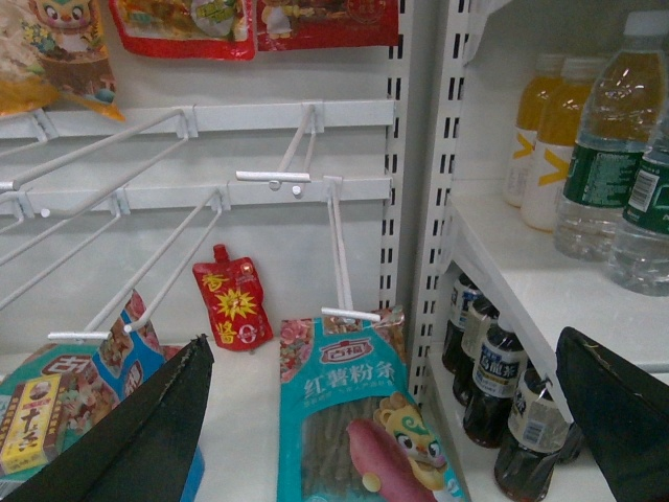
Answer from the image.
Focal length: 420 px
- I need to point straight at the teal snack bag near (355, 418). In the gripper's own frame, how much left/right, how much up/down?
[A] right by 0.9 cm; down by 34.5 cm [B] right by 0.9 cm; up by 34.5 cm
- [A]
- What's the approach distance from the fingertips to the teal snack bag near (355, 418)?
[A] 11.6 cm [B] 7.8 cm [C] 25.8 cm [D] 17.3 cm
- [C]
